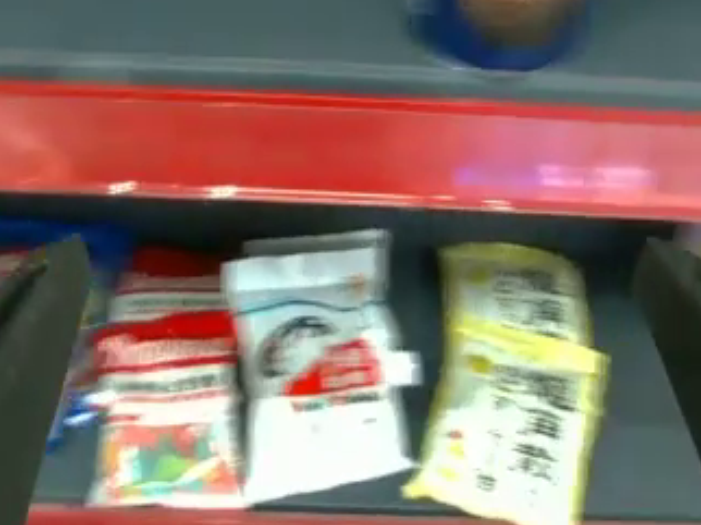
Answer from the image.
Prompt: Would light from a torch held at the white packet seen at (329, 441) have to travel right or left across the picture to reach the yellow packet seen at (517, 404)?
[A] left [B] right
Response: B

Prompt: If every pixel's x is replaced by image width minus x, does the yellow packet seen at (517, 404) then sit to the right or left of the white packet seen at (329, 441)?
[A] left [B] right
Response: A

